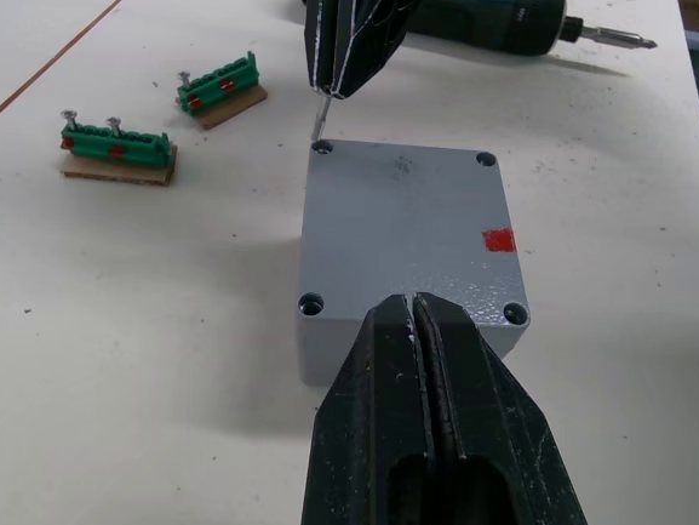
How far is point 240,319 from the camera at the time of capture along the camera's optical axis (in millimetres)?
201

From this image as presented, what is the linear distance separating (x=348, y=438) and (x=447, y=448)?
13 millimetres

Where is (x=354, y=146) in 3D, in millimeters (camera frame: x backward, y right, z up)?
(-180, 2, 44)

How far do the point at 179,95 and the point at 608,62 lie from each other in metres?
0.286

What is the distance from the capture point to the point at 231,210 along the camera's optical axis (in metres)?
0.234

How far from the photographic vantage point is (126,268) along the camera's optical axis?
0.210 metres

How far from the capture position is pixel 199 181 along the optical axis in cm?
24.3

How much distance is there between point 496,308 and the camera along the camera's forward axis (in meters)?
0.147

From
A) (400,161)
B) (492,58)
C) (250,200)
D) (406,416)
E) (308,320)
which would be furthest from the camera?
(492,58)

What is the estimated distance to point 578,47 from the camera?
33.5cm

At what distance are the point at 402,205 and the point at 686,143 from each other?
227mm

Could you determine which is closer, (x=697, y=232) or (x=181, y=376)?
(x=181, y=376)

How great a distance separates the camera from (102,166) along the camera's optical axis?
0.770 ft

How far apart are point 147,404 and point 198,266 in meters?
0.063

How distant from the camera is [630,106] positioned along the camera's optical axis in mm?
301

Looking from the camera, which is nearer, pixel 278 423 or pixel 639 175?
pixel 278 423

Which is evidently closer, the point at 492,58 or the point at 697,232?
the point at 697,232

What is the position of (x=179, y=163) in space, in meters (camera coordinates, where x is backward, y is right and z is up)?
(-0.248, -0.087, 0.051)

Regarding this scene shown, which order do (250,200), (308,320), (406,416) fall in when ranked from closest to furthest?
(406,416) < (308,320) < (250,200)

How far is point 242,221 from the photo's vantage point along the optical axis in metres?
0.231

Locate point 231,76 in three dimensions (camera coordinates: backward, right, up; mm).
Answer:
(-261, -64, 101)

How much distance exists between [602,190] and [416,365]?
23.5cm

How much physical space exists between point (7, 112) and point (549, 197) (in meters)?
0.295
